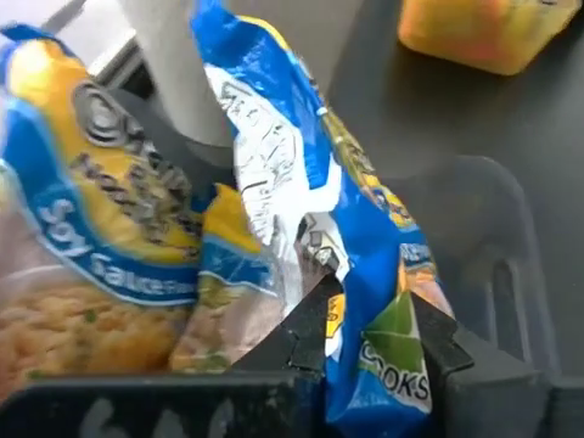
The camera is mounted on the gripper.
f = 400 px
| point (505, 79) observed depth | 13 in |
| the blue-and-yellow noodle packet seen at (293, 208) range from camera | 4 in |
| point (88, 88) camera distance | 5 in |
| measured depth of point (130, 45) | 11 in |
| 3D dist the blue-and-yellow noodle packet seen at (293, 208) to point (57, 60) | 4 in |
| less depth (point (57, 60) vs point (174, 44)) | Point (57, 60) |
